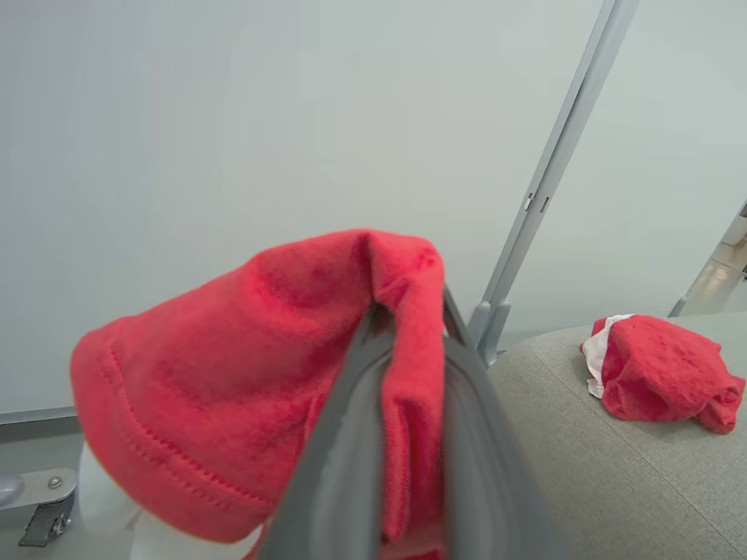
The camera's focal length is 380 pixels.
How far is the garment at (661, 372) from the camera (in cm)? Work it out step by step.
Real span ≈ 11.8 cm
Edge pixels: (655, 421), (669, 323)
Span in pixels = sqrt((669 - 655)^2 + (421 - 323)^2) = 99 px
Distance from the camera = focal length * real span / span in pixels = 380 * 11.8 / 99 = 45.3 cm
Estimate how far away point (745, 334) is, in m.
0.741
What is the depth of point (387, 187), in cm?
60.0
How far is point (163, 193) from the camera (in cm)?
45.7
